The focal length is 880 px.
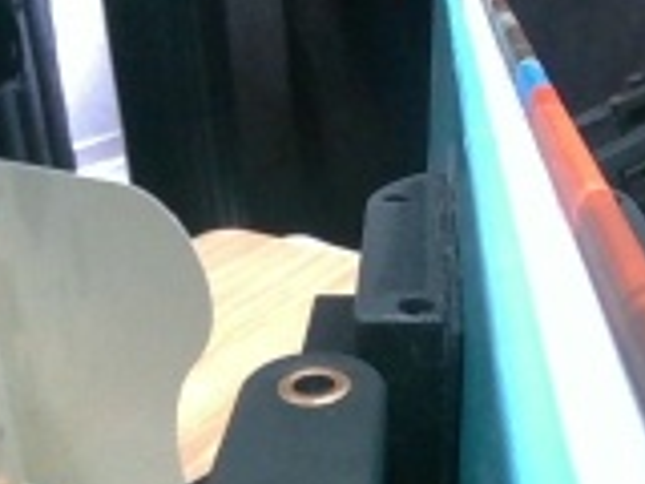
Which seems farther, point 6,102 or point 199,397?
point 6,102

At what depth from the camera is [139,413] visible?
378 mm

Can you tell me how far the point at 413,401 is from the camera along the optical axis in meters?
0.09

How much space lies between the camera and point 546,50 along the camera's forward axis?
53.15 inches

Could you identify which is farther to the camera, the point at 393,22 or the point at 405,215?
the point at 393,22

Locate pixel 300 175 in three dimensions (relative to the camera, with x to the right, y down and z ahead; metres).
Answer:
(-0.040, -0.133, 1.758)

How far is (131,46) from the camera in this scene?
158.2 centimetres

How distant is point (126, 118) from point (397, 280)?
1597 millimetres

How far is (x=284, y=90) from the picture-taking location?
1.69 meters

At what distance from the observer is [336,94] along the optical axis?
1.64 metres

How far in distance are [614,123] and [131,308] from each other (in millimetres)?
213

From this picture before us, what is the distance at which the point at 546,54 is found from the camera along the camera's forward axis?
135.2cm

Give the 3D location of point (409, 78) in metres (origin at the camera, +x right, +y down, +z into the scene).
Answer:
(0.155, -0.287, 1.529)

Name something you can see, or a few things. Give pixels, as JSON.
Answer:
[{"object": "picture book", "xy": [566, 405]}]

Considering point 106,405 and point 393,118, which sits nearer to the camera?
point 106,405

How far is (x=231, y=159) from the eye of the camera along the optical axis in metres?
1.72

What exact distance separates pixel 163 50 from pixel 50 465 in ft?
4.09

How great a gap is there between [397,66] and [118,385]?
1.24 m
